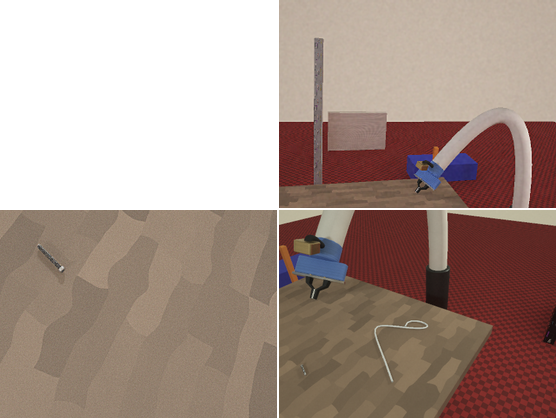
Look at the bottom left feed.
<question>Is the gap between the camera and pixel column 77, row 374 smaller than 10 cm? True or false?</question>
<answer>false</answer>
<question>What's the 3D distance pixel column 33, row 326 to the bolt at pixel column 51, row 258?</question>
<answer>6.4 cm</answer>
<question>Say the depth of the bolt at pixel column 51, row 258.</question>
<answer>Estimated at 22.0 cm.</answer>
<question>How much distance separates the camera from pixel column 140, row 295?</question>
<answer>That's 24.2 cm.</answer>
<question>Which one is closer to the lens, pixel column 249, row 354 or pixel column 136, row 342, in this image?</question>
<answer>Pixel column 136, row 342, it seems.</answer>
